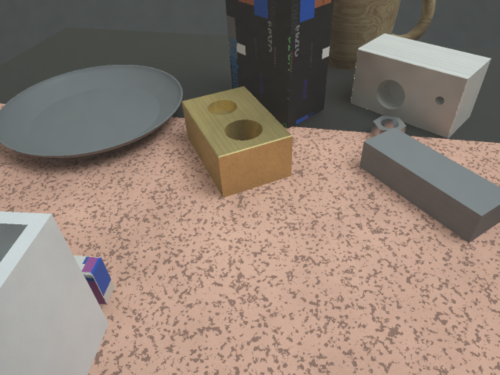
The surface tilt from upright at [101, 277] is 0°.
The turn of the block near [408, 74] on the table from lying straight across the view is 44°.
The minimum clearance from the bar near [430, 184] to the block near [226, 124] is 4 cm.
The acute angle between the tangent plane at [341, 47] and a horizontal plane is 82°.
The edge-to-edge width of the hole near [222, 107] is 2 cm.
